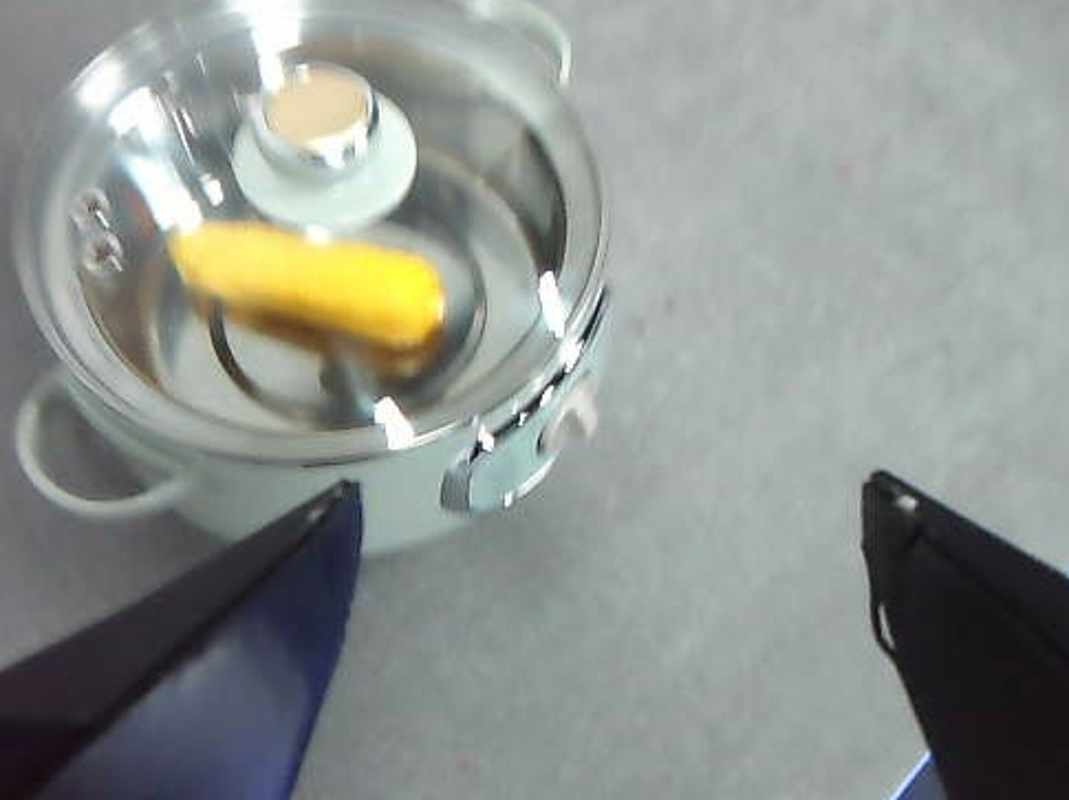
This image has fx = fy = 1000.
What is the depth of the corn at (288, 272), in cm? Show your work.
True size ≈ 13.3 cm
Edges: (168, 243), (442, 311)
Size in the image = √((442 - 168)² + (311 - 243)²) = 282 px
Depth = focal length × true size / size in the image = 1000 × 13.3 / 282 = 47.2 cm
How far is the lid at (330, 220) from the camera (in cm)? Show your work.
True size ≈ 24.3 cm
Edges: (16, 220), (602, 220)
Size in the image = 602 - 16 = 586 px
Depth = focal length × true size / size in the image = 1000 × 24.3 / 586 = 41.5 cm
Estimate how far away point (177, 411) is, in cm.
38.3
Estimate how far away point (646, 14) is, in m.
0.69
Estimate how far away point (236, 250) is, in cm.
48.0
